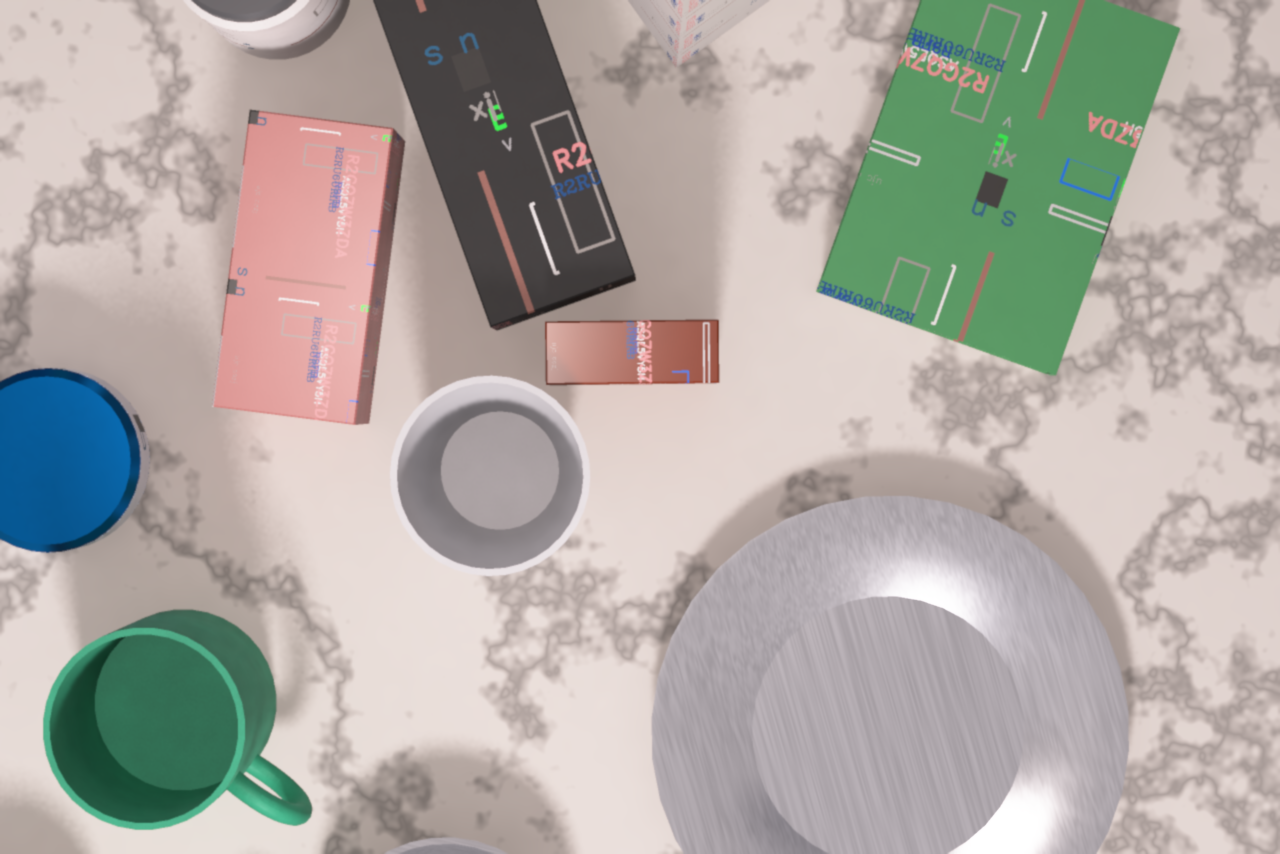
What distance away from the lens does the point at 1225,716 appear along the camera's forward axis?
4.746 feet

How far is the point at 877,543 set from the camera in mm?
1434

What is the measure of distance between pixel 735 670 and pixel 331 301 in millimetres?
257

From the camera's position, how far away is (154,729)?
1.443 m

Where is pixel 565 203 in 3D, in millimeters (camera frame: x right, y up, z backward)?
(-33, 100, -1376)

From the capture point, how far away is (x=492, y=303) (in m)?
1.376

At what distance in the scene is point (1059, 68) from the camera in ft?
4.665

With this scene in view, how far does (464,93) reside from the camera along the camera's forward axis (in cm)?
137.5

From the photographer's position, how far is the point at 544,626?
144.6 cm

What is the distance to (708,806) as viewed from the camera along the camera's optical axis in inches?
56.48

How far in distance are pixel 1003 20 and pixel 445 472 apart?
1.093ft

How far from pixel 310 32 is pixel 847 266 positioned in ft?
0.878

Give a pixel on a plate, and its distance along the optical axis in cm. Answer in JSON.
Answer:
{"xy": [890, 693], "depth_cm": 144.2}

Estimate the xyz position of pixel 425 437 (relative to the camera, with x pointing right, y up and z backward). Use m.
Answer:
(-0.097, -0.005, -1.387)

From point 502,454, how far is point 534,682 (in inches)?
4.26
